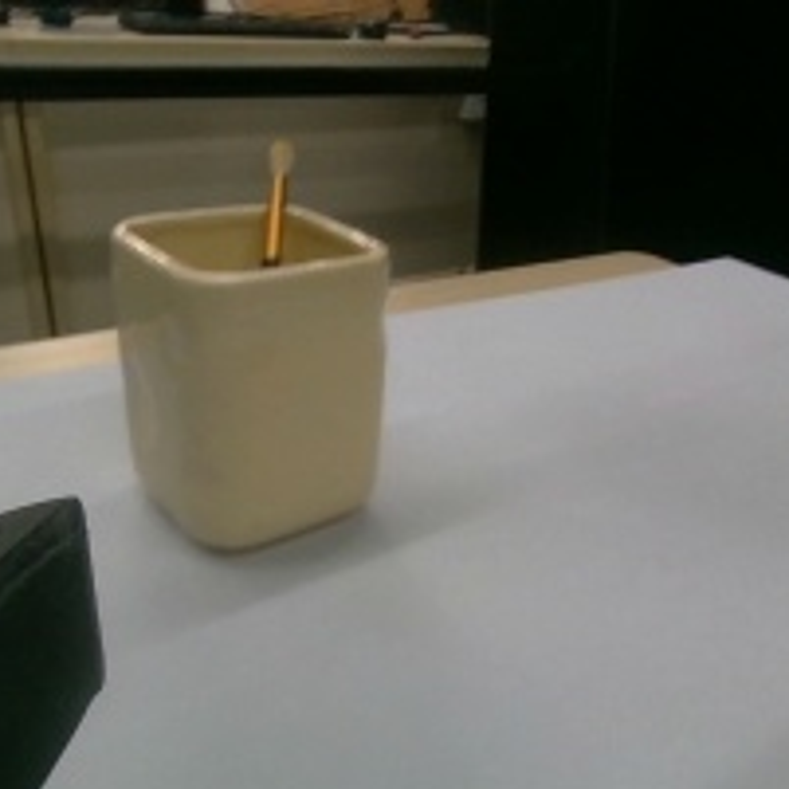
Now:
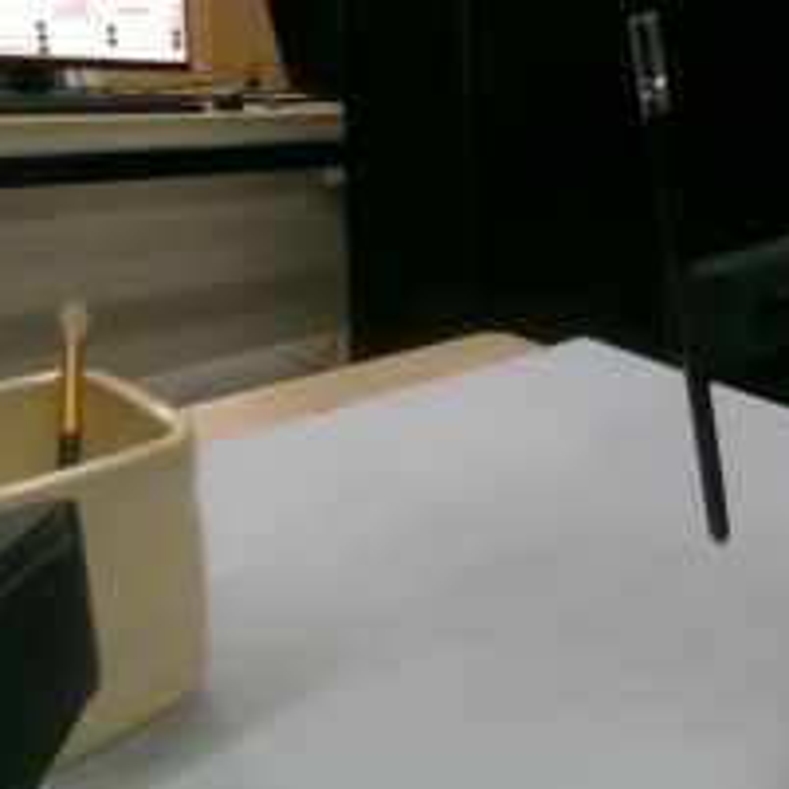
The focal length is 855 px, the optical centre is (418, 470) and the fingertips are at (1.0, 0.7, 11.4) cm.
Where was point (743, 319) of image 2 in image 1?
out of view
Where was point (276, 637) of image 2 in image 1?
[437, 473]
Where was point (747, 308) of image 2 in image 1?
out of view
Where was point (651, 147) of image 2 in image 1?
out of view
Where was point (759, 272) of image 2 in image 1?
out of view
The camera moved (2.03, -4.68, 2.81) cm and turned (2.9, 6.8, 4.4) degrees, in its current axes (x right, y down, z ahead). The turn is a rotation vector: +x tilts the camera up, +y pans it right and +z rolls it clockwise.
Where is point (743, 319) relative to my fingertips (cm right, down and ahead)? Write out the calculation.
Match in image 1: out of view, so can't triangulate
Depth: about 20.5 cm
Right of the camera = (x - centre x) * depth / focal length = (743 - 418) * 20.5 / 855 = 7.8 cm
Down from the camera = (y - centre y) * depth / focal length = (319 - 470) * 20.5 / 855 = -3.6 cm
Offset = (right, down, depth) - fingertips = (7.8, -3.6, 20.5) - (1.0, 0.7, 11.4) = (6.8, -4.3, 9.1) cm
Is that point where the fingertips would close? no
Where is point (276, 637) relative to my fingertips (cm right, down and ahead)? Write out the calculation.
Match in image 1: (437, 473)
Lens distortion: small
Without the rotation = (437, 473) rotated by (-2.9, -6.8, -4.4) degrees = (337, 519)
Parallax in y = 519 - 637 = -118 px
Pixels from centre = 519 - 470 = 49 px
Depth = (focal length * move down - pixels from centre * move ahead) / parallax = (855 * (-4.68) - 49 * 2.81) / (-118) = (-4001.4 - 137.69) / (-118) = -4139.09 / (-118) = 35.1 cm
Right of the camera = (x - centre x) * depth / focal length = (276 - 418) * 35.1 / 855 = -5.8 cm
Down from the camera = (y - centre y) * depth / focal length = (637 - 470) * 35.1 / 855 = 6.9 cm
Offset = (right, down, depth) - fingertips = (-5.8, 6.9, 35.1) - (1.0, 0.7, 11.4) = (-6.8, 6.2, 23.7) cm
Is that point where the fingertips would close? no
